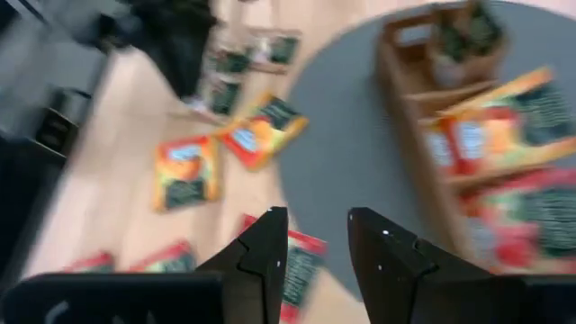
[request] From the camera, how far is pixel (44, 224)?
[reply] ~0.290 m
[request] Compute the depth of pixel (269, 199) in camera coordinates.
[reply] ~0.267 m
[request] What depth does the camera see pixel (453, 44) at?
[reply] ~0.256 m
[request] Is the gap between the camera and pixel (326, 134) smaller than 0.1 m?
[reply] no
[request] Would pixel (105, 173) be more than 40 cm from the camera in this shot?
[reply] no
